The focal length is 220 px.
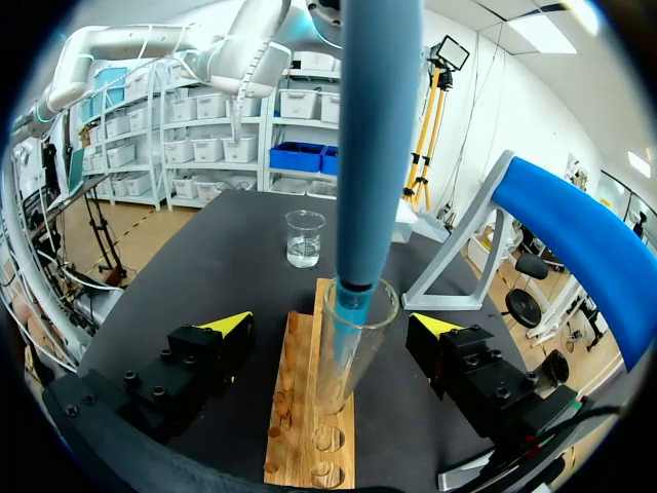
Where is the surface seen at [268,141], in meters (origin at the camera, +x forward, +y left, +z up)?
(1.587, 0.527, 0.807)

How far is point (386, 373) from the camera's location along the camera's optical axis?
0.740 feet

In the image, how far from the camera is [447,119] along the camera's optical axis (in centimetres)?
185.1

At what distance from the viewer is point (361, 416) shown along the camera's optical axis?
0.576ft

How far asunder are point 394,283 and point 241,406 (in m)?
0.309

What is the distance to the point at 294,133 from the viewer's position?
201.7 centimetres

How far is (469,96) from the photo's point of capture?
5.433 feet

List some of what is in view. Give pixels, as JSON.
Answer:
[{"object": "test tube", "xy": [348, 354]}]

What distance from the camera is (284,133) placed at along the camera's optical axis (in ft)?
6.604

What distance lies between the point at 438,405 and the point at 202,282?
38.5 cm

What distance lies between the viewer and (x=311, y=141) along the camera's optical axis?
81.60 inches

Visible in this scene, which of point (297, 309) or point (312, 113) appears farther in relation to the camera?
point (312, 113)

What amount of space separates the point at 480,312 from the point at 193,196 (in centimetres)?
244.2

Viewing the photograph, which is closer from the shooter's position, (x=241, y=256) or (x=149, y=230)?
(x=241, y=256)

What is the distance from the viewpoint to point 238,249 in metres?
0.393

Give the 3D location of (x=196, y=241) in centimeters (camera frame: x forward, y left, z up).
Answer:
(38.7, 28.3, -0.4)

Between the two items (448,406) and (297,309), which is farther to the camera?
(297,309)

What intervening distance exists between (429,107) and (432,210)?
143.0 centimetres
